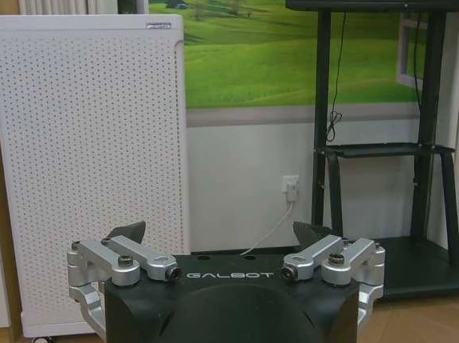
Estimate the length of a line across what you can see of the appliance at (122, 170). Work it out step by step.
True size ≈ 54.7 cm
Opposite edges: (6, 176), (187, 167)
Size in the image = sqrt((187 - 6)^2 + (176 - 167)^2) = 181 px
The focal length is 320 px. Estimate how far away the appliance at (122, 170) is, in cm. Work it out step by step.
Distance = focal length * true size / size in the image = 320 * 54.7 / 181 = 96.7 cm
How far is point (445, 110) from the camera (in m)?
1.453
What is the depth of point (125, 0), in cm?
137.0
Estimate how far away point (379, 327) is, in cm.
111.6
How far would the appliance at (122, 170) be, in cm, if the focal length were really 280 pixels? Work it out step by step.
Distance = focal length * true size / size in the image = 280 * 54.7 / 181 = 84.6 cm
